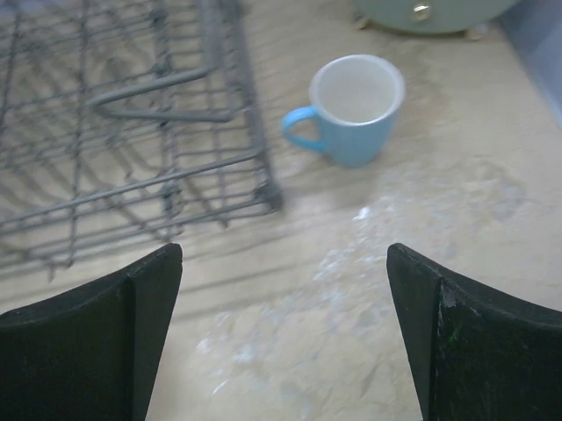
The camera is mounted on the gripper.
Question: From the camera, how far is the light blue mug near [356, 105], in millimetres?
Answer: 387

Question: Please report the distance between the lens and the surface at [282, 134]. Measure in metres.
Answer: 0.430

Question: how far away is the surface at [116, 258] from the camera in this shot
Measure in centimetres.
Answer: 39.1

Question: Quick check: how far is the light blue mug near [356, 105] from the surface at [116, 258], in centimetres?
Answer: 32.2

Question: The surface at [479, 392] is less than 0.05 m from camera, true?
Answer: no

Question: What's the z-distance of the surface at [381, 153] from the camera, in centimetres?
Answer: 40.6

